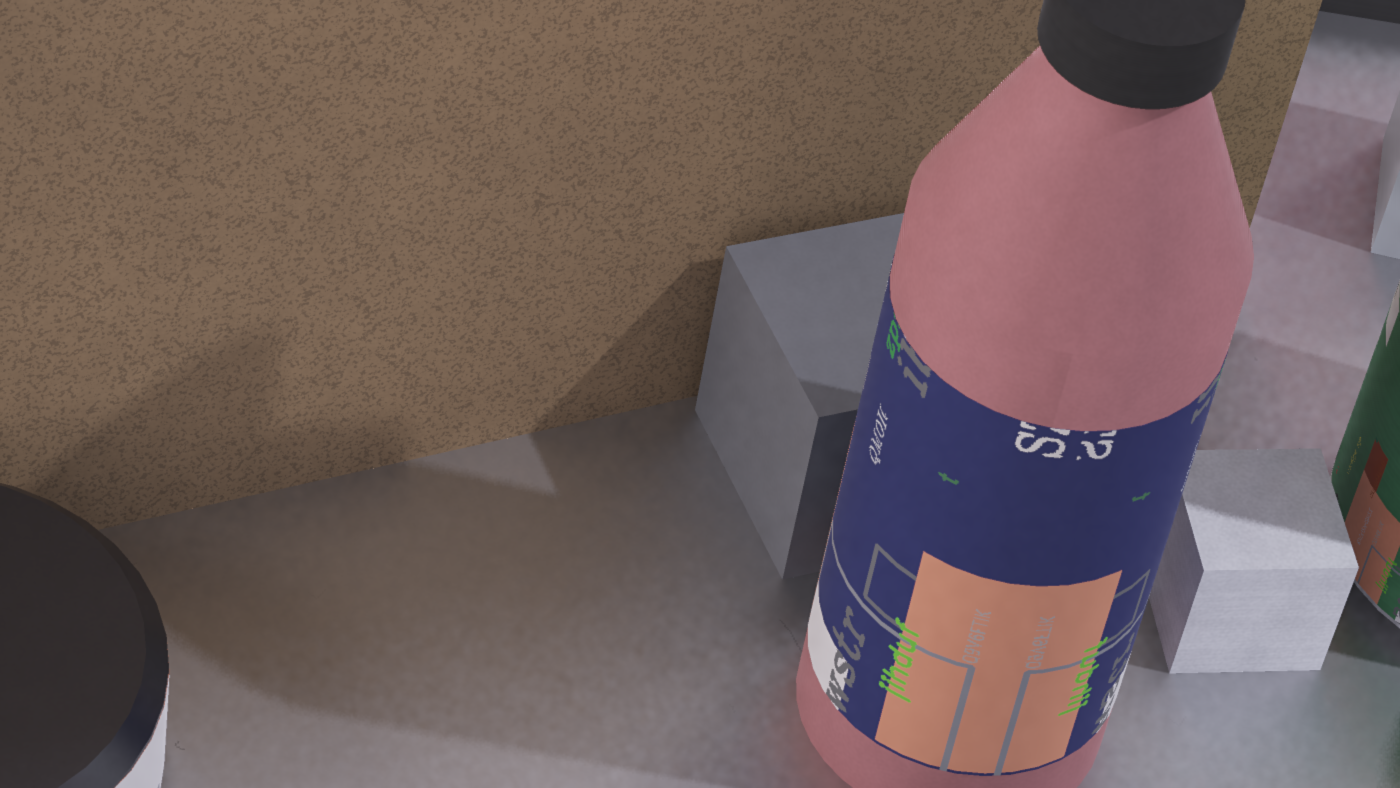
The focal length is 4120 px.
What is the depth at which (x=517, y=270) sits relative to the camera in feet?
2.47

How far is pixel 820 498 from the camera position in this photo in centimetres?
75.7

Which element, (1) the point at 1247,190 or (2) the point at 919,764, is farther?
(1) the point at 1247,190

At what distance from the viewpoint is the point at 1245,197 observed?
0.83 m

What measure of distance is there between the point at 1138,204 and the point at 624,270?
150 millimetres

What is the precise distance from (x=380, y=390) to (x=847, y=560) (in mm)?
102

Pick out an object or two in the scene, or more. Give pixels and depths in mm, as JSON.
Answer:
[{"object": "cube", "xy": [1253, 564], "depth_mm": 749}]

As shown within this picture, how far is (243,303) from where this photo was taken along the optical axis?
0.73 m

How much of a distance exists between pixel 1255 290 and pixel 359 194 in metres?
0.21

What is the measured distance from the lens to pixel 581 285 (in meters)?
0.76

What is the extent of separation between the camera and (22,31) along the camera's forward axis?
661 millimetres

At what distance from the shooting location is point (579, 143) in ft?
2.41

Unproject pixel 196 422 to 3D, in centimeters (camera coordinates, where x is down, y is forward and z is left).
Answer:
(0.5, 74.7, 9.1)

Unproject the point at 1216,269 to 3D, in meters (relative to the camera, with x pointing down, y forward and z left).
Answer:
(-0.020, 0.653, -0.082)

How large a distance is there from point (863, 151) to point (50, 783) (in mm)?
199

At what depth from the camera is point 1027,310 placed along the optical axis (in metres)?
0.65

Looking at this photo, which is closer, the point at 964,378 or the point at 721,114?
the point at 964,378

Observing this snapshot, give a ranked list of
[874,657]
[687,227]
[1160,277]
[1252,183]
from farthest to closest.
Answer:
[1252,183] → [687,227] → [874,657] → [1160,277]
